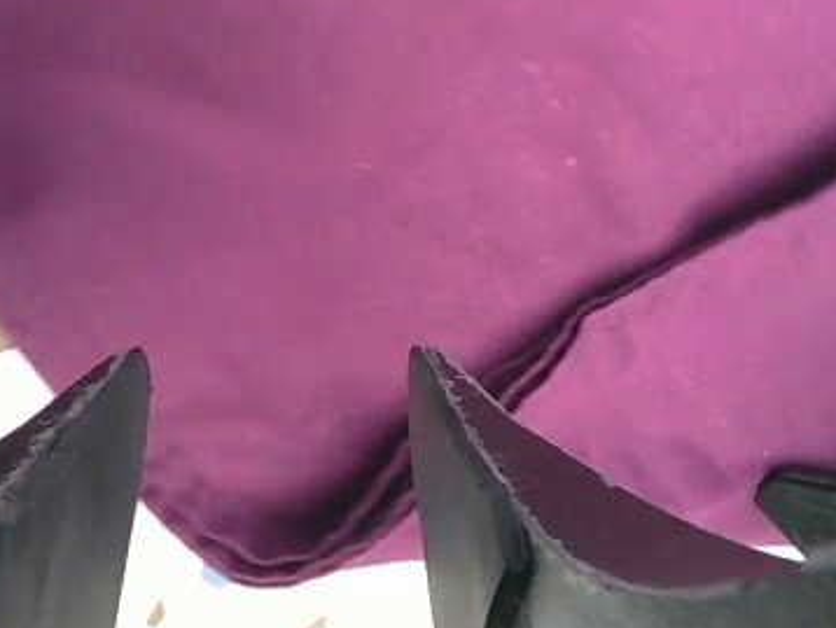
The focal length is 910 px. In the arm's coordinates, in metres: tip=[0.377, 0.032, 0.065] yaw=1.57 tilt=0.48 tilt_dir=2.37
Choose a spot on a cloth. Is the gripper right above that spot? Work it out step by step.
Cloth: pixel (339, 5)
Going straight down, the gripper lands at: (203, 212)
Error right in the picture ≈ 0.029 m
Error up in the picture ≈ 0.042 m
Picture right, in the arm's axes = (cos(yaw), sin(yaw)) = (cos(1.57), sin(1.57)) = (0.001, 1.000)
Picture up, in the arm's axes = (-sin(yaw), cos(yaw)) = (-1.000, 0.001)
Move = error right * picture right + error up * picture up = 0.029 * (0.001, 1.000) + 0.042 * (-1.000, 0.001) = (-0.042, 0.029) m
Goal = tip + move = (0.377, 0.032) + (-0.042, 0.029) = (0.335, 0.061) m
Length of the move = sqrt((-0.042)^2 + 0.029^2) = 0.051 m
Lined up (within 0.02 m)? 0.051 >= 0.02, so no
